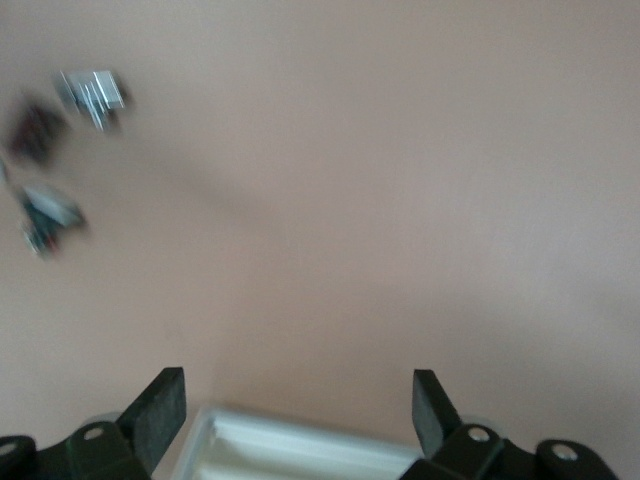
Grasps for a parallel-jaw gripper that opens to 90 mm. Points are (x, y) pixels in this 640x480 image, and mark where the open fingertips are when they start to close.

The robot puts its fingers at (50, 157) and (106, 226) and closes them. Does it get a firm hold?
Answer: No

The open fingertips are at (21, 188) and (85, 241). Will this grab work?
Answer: Yes

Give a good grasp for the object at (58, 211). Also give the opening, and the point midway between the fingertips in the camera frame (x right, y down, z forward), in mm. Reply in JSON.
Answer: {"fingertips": [[21, 187], [80, 245]], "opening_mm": 83, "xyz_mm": [-293, -30, 414]}

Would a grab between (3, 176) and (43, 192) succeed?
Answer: No

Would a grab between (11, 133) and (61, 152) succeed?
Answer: Yes

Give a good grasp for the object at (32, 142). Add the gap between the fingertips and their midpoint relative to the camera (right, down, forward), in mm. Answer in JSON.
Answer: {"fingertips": [[11, 130], [68, 139]], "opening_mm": 58, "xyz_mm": [-293, -113, 397]}

